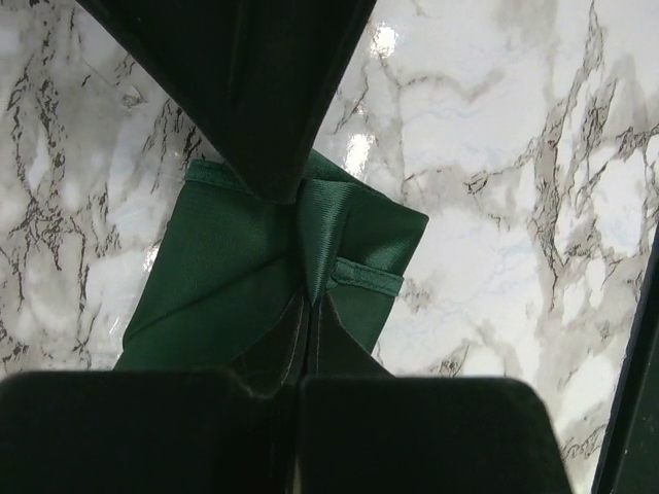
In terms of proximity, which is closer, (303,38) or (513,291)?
(303,38)

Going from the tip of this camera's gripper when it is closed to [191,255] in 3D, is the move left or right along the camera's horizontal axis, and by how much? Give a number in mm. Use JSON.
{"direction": "left", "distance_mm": 47}

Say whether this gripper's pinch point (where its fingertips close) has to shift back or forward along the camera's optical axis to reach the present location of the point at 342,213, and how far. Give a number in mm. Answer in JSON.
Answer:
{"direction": "back", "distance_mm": 20}

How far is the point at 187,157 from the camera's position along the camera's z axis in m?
0.155

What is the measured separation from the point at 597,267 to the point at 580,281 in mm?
14

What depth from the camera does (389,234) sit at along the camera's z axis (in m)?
0.148

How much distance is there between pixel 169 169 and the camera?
0.153 m

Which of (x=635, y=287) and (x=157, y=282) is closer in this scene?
(x=157, y=282)

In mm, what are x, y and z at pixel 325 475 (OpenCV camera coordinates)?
(0, 16, 29)

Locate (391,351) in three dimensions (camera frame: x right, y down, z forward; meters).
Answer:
(0.028, 0.046, 0.186)

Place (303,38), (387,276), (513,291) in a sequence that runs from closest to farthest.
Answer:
(303,38)
(387,276)
(513,291)

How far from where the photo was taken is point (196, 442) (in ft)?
0.109

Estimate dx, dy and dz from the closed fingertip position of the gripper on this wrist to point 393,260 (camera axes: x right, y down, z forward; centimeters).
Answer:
(3.1, -1.5, 0.9)

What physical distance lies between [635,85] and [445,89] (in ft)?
0.388

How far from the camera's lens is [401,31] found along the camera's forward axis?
0.176 meters

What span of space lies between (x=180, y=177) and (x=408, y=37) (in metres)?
0.115

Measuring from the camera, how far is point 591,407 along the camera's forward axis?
225 millimetres

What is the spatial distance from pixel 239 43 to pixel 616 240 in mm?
224

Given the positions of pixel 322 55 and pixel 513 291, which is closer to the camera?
pixel 322 55

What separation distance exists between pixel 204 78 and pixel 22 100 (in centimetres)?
8.8

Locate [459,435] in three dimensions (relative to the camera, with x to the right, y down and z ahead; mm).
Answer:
(10, 14, 31)

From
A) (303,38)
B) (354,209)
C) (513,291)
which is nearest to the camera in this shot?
(303,38)

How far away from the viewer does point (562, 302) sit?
0.213 meters

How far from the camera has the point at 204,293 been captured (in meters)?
0.150

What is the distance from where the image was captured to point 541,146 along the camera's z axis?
0.661 feet

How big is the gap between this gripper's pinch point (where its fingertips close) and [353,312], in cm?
2.5
